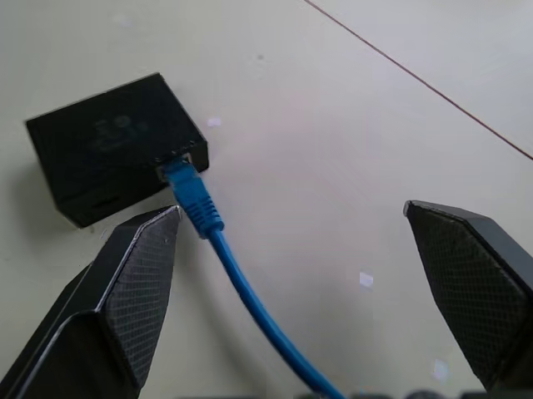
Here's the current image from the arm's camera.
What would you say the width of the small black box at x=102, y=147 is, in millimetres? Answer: Maybe 60 mm.
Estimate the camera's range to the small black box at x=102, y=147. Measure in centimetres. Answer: 13.0 cm.
